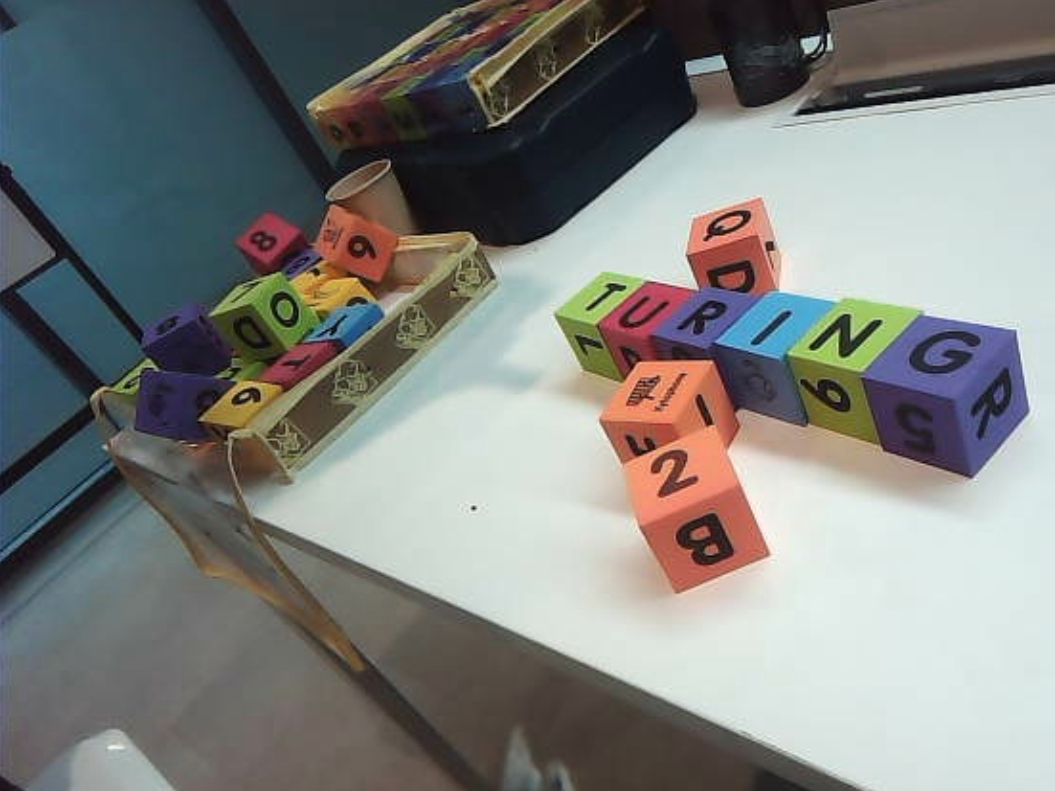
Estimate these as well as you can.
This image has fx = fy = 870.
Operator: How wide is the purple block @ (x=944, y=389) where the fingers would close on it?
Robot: Probably around 7.8cm.
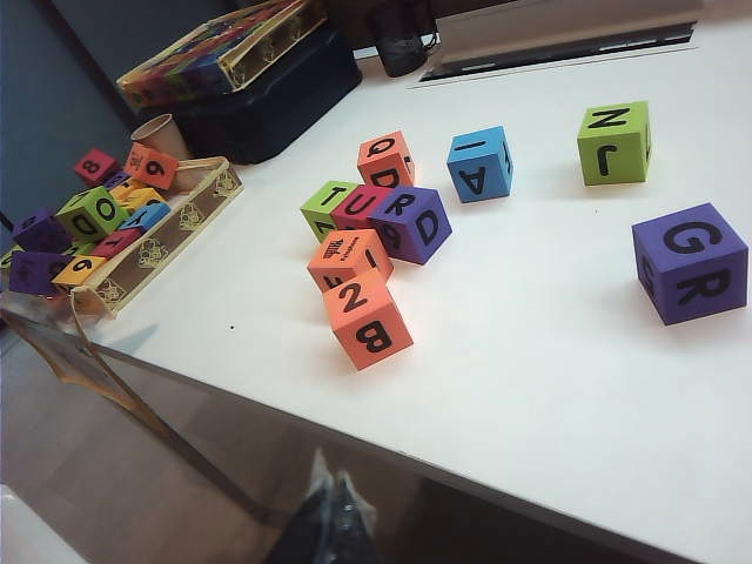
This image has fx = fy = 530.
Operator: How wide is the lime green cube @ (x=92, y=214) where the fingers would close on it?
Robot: Probably around 7.3cm.
